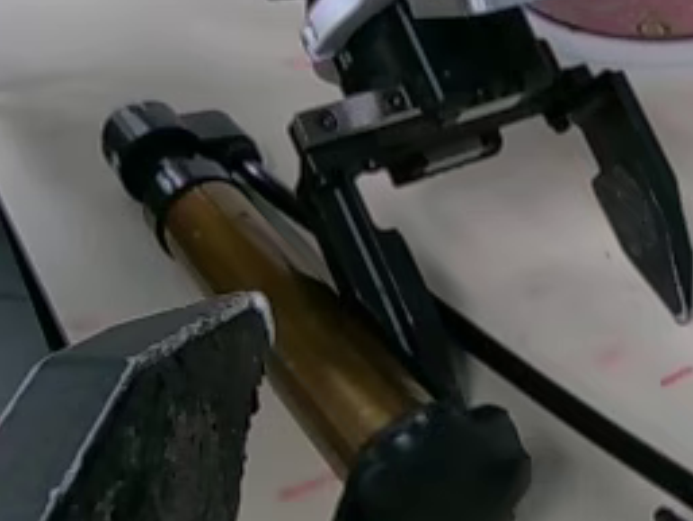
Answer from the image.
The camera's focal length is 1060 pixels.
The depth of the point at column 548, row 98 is 12 inches.
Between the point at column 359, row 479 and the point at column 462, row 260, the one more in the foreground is the point at column 359, row 479.
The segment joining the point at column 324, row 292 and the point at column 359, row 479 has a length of 3 inches.
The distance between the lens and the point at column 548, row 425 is 10 inches.
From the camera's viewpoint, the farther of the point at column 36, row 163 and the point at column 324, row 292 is the point at column 36, row 163.
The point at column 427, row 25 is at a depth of 11 inches.
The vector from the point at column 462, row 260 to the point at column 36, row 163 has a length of 6 inches.
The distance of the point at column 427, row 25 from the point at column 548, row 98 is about 2 inches.
